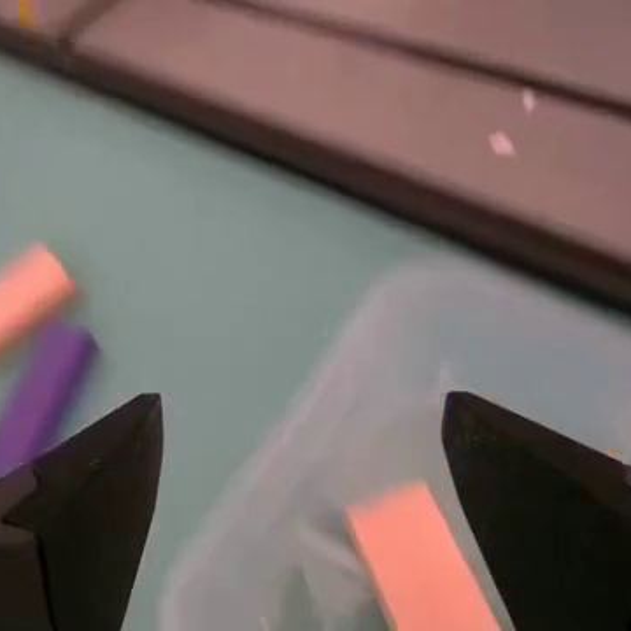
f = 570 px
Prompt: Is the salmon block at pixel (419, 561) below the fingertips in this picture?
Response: Yes.

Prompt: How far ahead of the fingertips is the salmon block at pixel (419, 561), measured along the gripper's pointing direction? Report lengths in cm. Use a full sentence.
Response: Along the gripper's pointing direction, the salmon block at pixel (419, 561) lies ahead of the fingertips by 4.3 centimetres.

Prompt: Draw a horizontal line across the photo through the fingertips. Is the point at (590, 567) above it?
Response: No.

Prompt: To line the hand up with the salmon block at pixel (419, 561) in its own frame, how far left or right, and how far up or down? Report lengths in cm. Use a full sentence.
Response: To center the salmon block at pixel (419, 561) on the tool axis, the gripper moves 4.4 centimetres to the right and 7.8 centimetres down.

